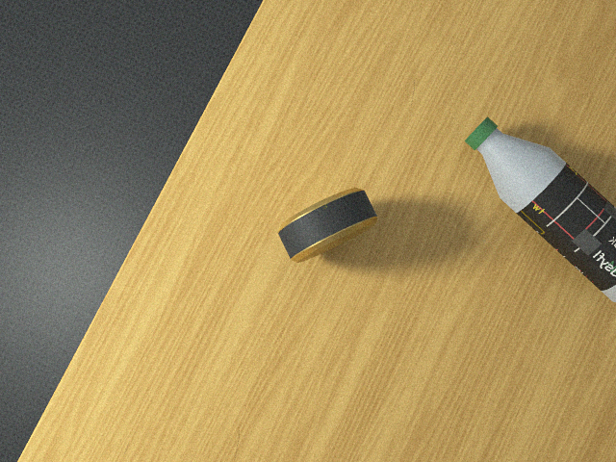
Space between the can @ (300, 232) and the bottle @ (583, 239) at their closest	10 centimeters
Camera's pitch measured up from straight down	6 deg
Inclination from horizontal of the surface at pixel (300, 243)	44 deg
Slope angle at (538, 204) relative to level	41 deg
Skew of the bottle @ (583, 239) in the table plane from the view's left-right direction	44 deg
